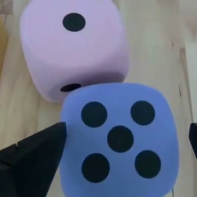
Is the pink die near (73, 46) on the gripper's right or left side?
Left
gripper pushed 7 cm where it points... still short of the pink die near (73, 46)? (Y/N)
N
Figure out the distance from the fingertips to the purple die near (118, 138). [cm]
1.0 cm
